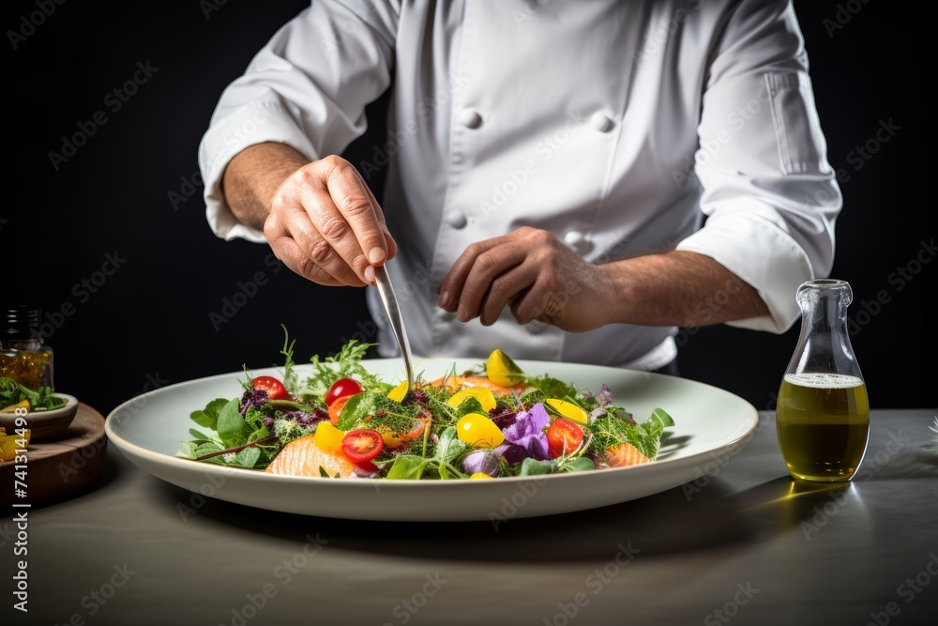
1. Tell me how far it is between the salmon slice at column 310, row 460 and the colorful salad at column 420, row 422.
approx. 8.2 cm
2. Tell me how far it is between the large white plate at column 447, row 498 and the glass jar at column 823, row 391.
approx. 28.1 cm
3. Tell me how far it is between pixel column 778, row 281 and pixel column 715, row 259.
approx. 6.0 cm
